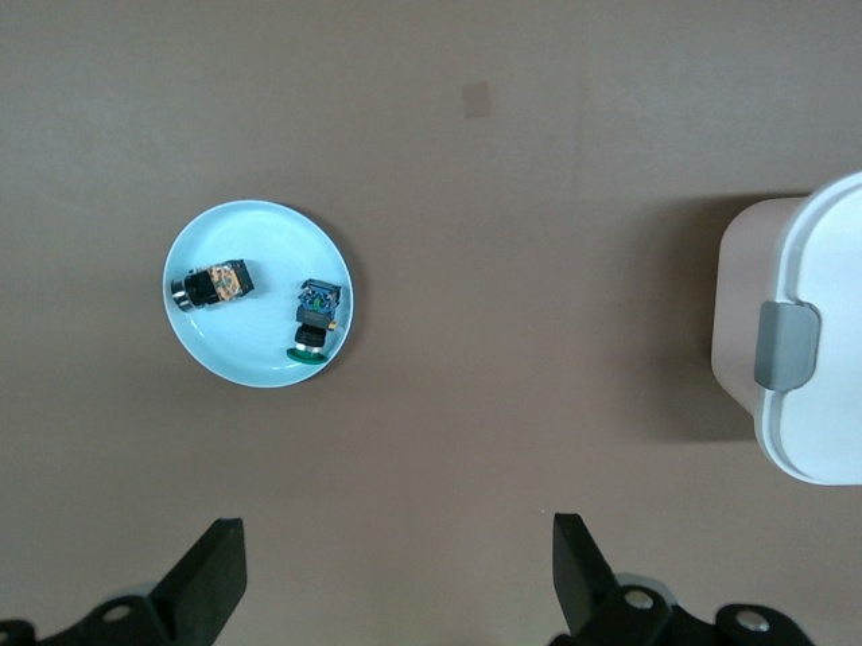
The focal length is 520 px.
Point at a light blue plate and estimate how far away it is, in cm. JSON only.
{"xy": [255, 357], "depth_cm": 53.4}
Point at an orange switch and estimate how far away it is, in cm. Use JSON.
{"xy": [214, 285], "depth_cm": 49.0}
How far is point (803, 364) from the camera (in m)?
0.37
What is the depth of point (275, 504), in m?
0.58
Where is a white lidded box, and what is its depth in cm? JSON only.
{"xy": [808, 338], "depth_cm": 36.5}
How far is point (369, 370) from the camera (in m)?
0.54
